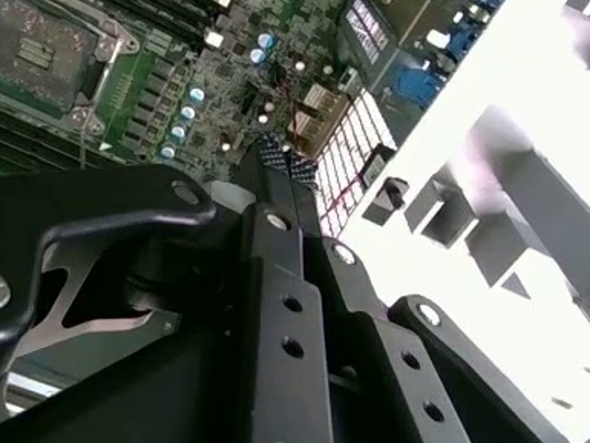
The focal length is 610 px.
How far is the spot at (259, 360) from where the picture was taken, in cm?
From the lens, the spot at (259, 360) is about 7.7 centimeters away.
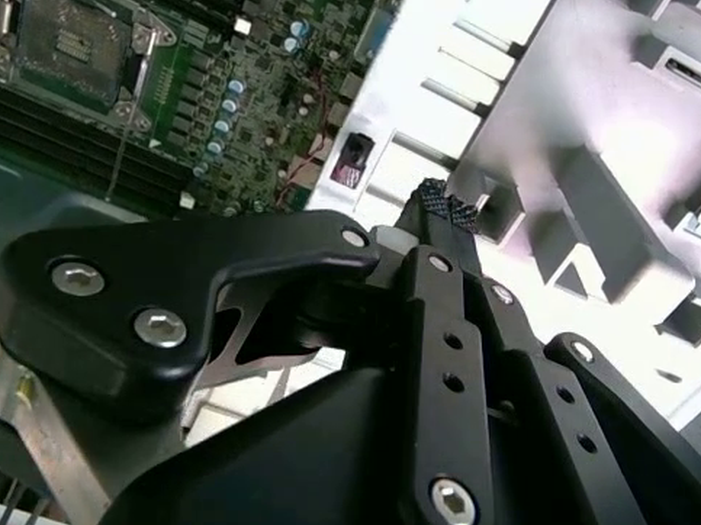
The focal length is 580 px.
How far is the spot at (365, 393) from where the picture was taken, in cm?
From the lens, the spot at (365, 393) is about 8.4 centimeters away.
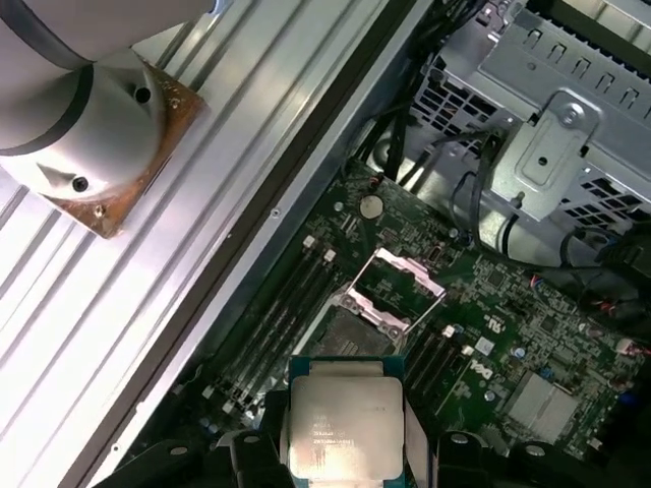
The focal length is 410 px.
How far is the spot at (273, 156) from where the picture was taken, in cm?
From the lens, the spot at (273, 156) is about 37.7 centimeters away.
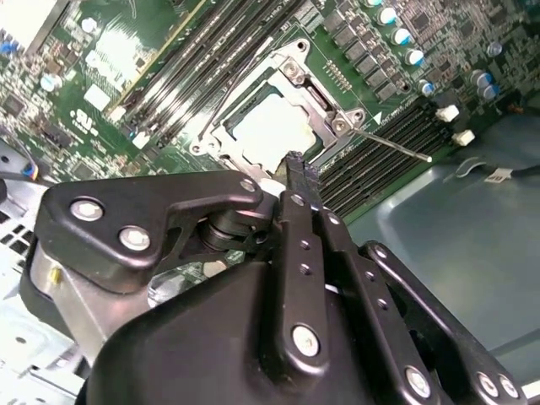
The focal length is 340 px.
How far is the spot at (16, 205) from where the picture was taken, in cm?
From the lens, the spot at (16, 205) is about 27.0 centimeters away.
